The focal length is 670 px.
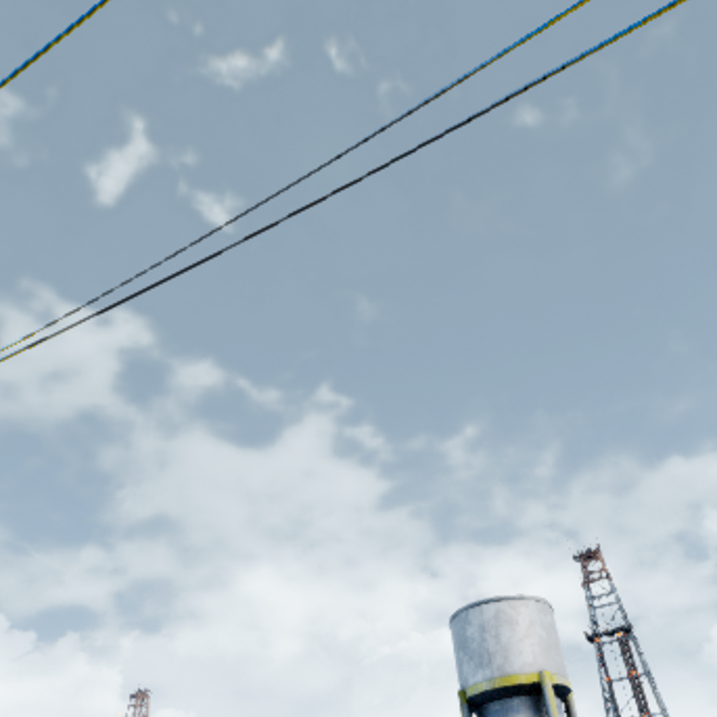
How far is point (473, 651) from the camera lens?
23.4 metres

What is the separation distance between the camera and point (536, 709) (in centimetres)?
2176

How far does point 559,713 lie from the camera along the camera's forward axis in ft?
72.4

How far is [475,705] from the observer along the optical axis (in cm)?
2289

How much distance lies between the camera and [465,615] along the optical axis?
80.4ft
